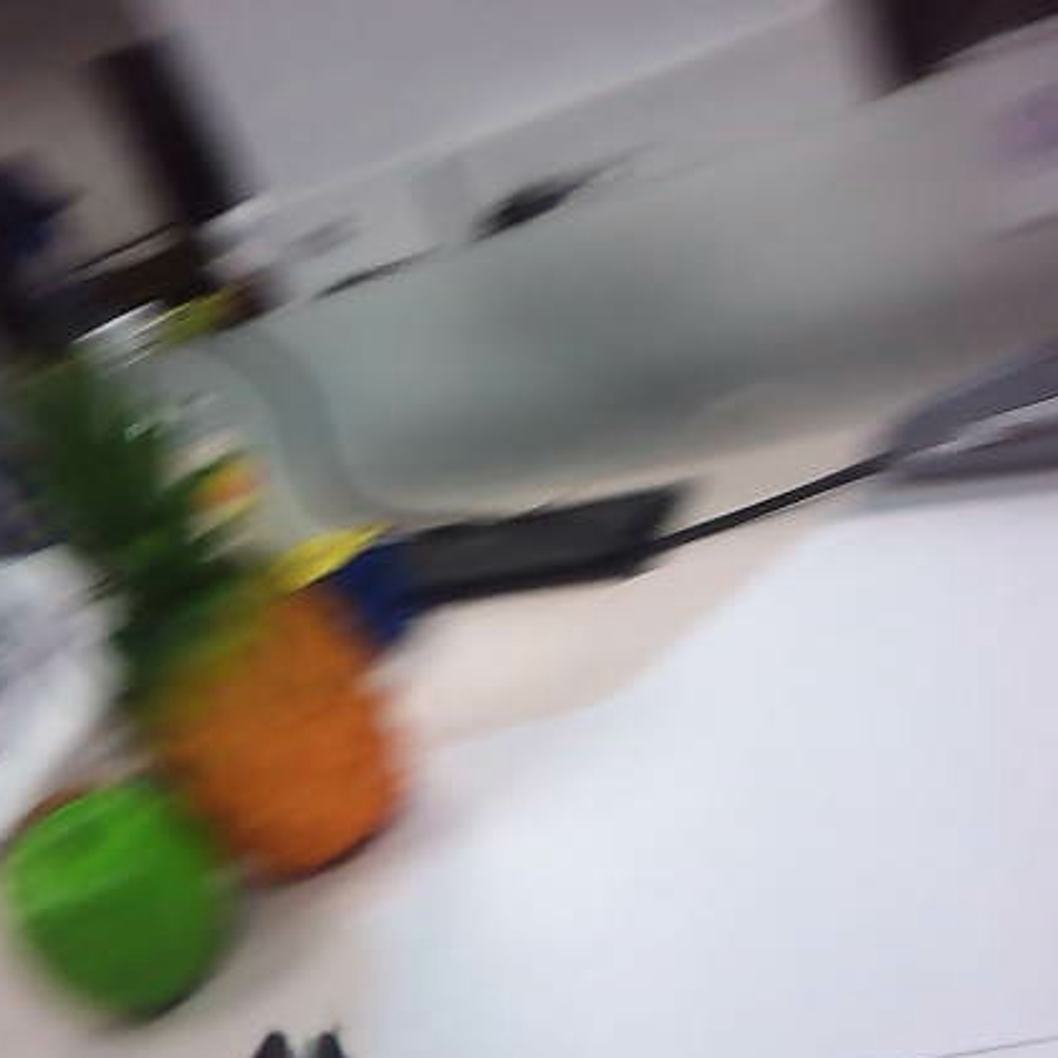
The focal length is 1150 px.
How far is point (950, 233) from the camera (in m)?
0.576
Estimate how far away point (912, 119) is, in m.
0.555
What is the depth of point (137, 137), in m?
4.455
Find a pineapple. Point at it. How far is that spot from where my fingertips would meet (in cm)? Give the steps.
Where the fingertips would meet: at (298, 1049), depth ≈ 9.6 cm
Pineapple: at (253, 705), depth ≈ 41.7 cm
Ahead = object depth − fingertip depth = 41.7 − 9.6 = 32.1 cm
Right of the fingertips ≈ -4.6 cm
Down from the fingertips ≈ 0.1 cm
Straight-line distance = √(ahead² + right² + down²) = √(32.1² + (-4.6)² + 0.1²) = 32.4 cm
